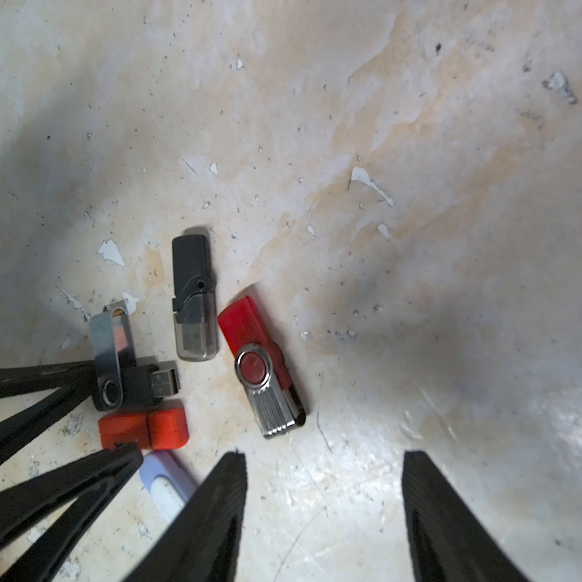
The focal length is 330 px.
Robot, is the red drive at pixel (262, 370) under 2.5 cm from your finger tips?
No
